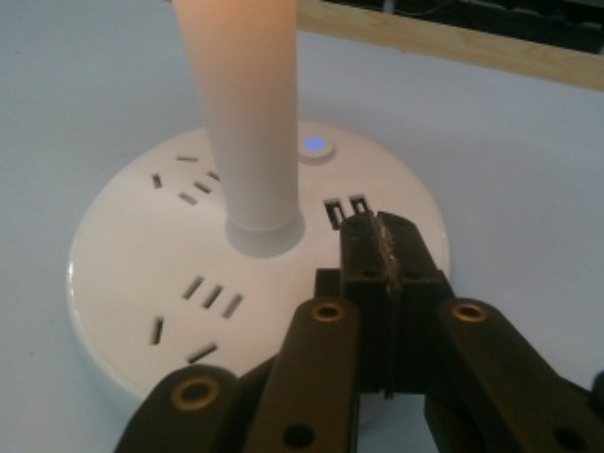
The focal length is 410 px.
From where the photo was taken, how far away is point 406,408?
107 mm

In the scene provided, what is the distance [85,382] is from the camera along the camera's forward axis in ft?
0.425

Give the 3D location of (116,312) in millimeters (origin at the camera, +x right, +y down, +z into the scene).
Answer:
(-49, 23, 112)

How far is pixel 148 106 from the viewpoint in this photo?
0.219 m

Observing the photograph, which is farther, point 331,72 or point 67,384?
point 331,72

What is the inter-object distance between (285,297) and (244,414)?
2.16 inches

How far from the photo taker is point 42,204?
0.175 meters

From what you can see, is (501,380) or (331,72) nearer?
(501,380)

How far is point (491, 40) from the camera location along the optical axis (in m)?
0.318

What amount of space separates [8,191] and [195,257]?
0.363ft

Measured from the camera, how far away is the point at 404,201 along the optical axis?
13.9 cm

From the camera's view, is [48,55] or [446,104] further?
[48,55]

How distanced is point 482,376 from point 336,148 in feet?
0.370

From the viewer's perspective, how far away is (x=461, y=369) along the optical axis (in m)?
0.060

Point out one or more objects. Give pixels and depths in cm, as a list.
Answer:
- small blue-lit button (318, 144): 15.2 cm

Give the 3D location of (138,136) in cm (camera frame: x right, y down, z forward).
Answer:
(-7.8, -4.3, 20.3)

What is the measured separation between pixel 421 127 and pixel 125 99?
0.157 m

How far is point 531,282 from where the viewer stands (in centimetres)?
15.3
